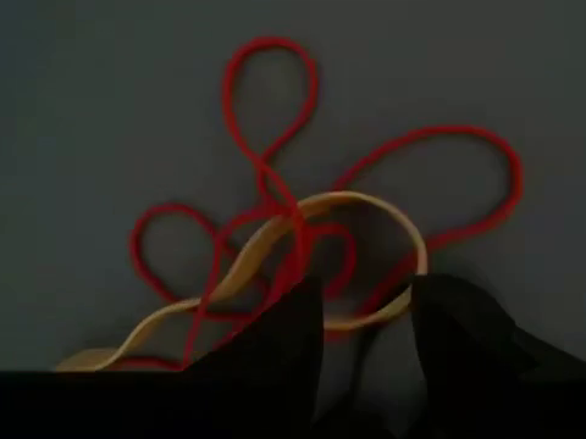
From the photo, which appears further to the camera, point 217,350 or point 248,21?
point 248,21

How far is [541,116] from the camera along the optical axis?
0.365ft

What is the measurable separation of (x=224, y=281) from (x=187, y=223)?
0.077 feet

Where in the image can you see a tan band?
[307,261]

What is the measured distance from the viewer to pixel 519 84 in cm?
11.0

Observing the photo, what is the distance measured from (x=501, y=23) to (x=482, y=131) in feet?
0.100

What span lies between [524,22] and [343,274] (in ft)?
0.306

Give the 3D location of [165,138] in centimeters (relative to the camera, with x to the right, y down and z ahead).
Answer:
(-4.1, -2.7, 13.4)

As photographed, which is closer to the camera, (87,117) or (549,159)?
(549,159)

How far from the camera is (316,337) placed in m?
0.088

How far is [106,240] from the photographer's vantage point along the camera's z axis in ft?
0.484

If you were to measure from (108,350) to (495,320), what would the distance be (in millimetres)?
140

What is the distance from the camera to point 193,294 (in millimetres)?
147

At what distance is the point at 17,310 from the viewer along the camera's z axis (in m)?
0.162

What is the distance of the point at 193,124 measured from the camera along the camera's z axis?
13.1cm

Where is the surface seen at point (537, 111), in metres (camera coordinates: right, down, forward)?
(0.073, -0.032, 0.111)

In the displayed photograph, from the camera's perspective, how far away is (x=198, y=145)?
133 millimetres
